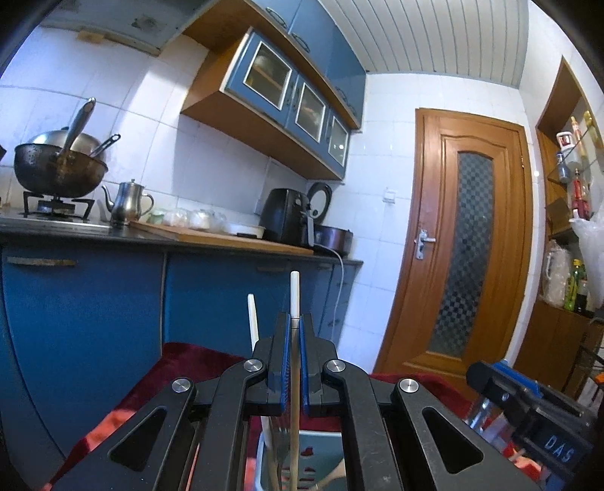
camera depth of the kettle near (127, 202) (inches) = 25.2
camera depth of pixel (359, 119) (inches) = 56.6
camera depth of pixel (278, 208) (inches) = 44.1
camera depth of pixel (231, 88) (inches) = 25.8
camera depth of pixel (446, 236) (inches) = 46.3
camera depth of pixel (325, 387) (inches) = 2.8
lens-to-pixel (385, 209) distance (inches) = 55.4
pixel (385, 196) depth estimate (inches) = 55.2
